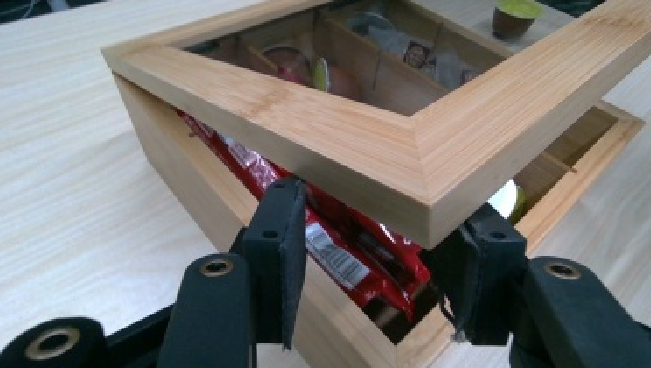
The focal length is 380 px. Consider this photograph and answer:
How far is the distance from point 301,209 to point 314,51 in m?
0.228

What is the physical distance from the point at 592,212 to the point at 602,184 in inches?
1.40

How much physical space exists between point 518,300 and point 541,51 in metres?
0.100

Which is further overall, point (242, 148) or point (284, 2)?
point (284, 2)

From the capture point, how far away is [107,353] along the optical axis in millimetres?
61

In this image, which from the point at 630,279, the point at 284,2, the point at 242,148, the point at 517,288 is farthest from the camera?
the point at 284,2

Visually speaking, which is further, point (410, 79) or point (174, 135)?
point (410, 79)

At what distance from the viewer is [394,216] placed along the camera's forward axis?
82 mm

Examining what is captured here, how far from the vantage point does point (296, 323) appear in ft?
0.570

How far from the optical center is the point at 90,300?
0.210 meters

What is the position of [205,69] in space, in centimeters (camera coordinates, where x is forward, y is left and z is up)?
(17.5, 5.5, 5.2)

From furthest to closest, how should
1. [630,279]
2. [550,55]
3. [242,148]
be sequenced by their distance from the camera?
[630,279] → [242,148] → [550,55]

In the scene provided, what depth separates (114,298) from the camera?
212 mm

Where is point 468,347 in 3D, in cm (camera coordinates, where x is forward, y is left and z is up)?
(20.2, -7.8, -8.9)

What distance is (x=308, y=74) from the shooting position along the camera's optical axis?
0.906 feet

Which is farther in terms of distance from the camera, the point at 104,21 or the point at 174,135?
the point at 104,21

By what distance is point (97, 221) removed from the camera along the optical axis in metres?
0.244

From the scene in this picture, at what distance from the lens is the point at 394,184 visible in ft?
0.255

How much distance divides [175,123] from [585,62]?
0.178 metres

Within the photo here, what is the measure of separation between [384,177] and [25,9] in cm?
208.8

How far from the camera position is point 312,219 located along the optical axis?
17.1cm

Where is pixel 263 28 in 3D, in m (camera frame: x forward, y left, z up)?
(0.268, 0.043, 0.108)

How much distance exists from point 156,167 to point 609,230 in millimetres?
321
